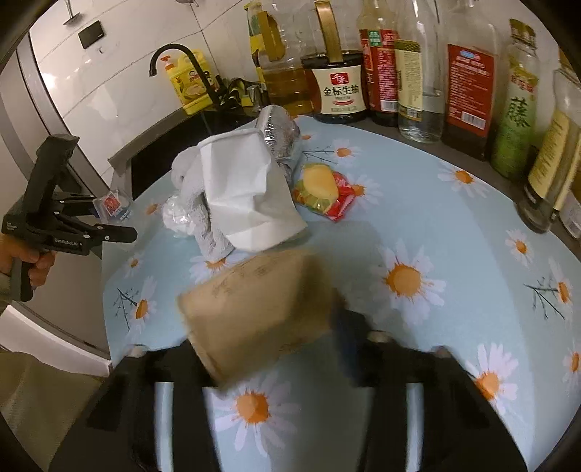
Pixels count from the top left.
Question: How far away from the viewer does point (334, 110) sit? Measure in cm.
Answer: About 29.0 centimeters.

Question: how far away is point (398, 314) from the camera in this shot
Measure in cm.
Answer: 12.9 centimeters.

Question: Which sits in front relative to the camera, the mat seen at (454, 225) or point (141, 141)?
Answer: The mat seen at (454, 225) is the nearer one.

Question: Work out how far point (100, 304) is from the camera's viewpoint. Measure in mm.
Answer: About 206 millimeters.

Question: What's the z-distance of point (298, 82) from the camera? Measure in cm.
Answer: Estimated at 32.1 centimeters.

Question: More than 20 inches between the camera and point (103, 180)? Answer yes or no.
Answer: yes

